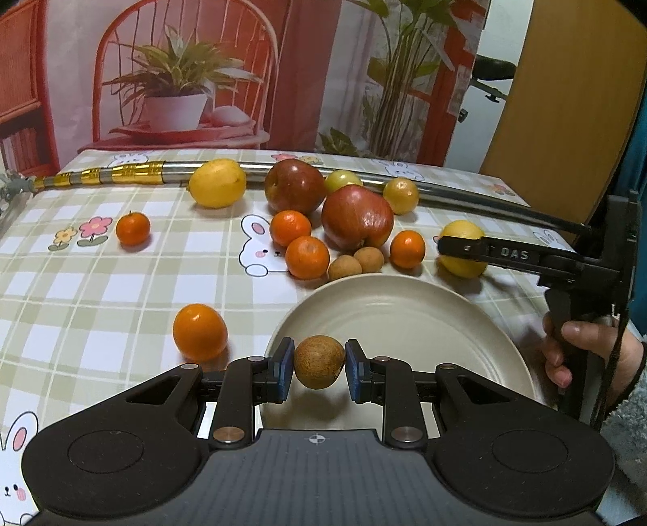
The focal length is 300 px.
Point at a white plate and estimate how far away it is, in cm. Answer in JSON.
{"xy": [412, 320], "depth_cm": 23.2}
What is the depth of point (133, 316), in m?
0.198
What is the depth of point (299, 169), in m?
0.295
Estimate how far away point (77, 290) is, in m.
0.200
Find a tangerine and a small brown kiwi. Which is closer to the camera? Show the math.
Tangerine: at (306, 254), depth ≈ 24.2 cm
Small brown kiwi: at (320, 357), depth ≈ 13.6 cm
Compare the depths: 13.6 < 24.2
Answer: small brown kiwi
